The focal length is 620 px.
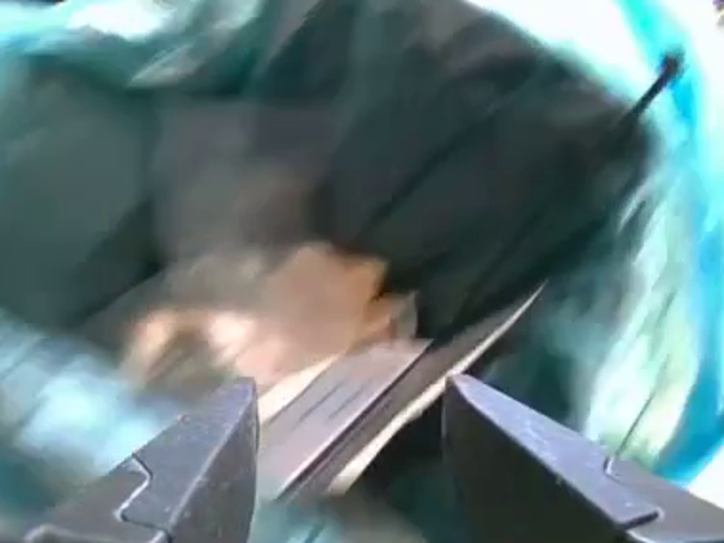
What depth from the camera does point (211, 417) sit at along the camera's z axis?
0.082m

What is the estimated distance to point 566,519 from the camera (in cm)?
6.8

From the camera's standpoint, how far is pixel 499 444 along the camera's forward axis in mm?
83

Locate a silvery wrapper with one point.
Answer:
(396,387)

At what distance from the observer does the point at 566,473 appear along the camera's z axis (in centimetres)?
7.1

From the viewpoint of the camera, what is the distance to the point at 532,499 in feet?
0.247

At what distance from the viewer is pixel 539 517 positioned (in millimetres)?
73

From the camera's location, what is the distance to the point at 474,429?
0.091 metres

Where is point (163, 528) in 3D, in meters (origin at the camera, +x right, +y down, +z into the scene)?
(-0.018, 0.024, 0.055)

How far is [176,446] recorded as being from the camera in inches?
2.86

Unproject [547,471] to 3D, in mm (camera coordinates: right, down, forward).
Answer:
(21, 23, 72)
